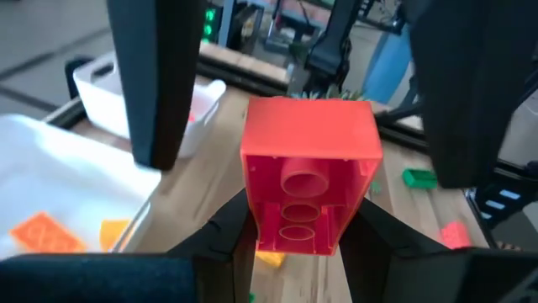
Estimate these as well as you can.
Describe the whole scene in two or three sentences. A red toy block with a hollow underside showing round tubes is in the center, close to the camera and between dark gripper parts. Behind it is a wooden table with white containers on the left, one holding orange and yellow pieces, and a few green and red pieces scattered about. Dark robotic-looking equipment and a gray floor are blurred in the background.
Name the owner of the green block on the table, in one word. Unknown
Out of the bins at [50, 182] and the red block at [307, 172], which one is the farther away? Answer in a sentence. The bins, it's more distant.
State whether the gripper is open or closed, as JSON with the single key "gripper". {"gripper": "closed"}
